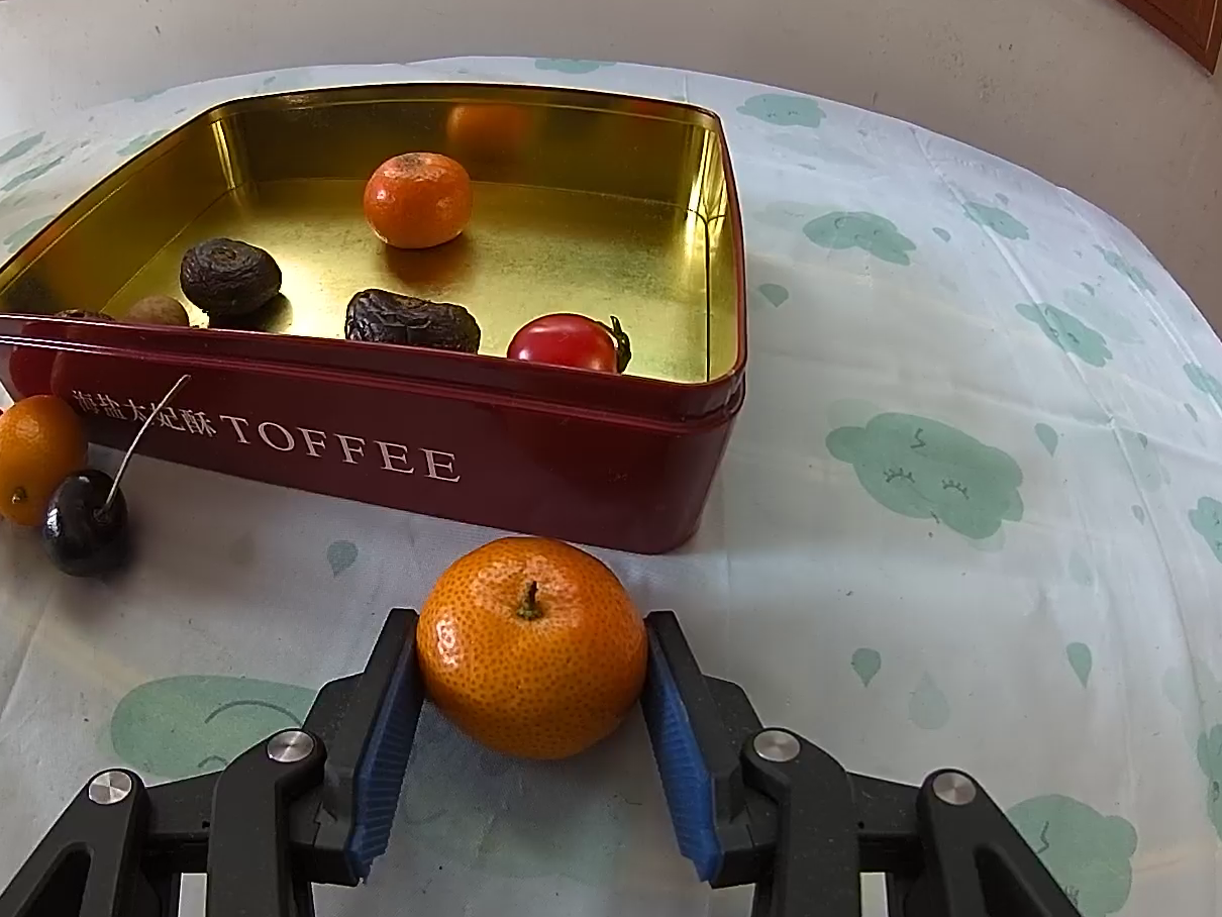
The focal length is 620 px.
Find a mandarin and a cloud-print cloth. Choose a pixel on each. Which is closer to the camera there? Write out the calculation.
Mandarin: pixel (530, 646), depth: about 9.6 cm
Cloud-print cloth: pixel (989, 350), depth: about 19.9 cm
Comparison: 9.6 < 19.9
Closer: mandarin
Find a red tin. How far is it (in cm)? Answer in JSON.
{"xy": [432, 481], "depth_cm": 13.9}
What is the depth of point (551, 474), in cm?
12.9
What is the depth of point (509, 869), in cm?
9.8
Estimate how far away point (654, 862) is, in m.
0.099
